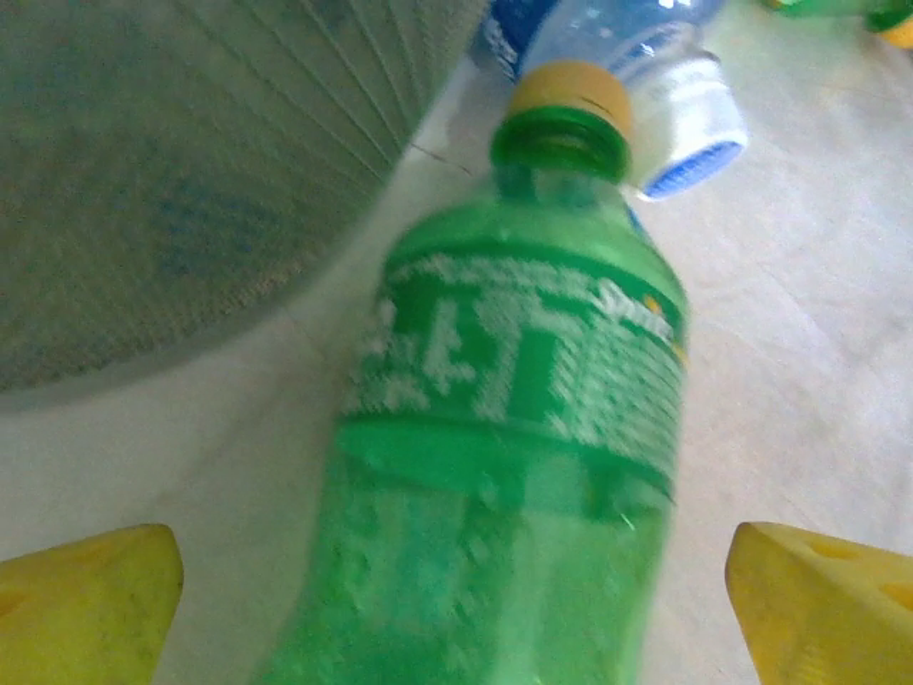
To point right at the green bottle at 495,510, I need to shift 5mm right and 22mm up.
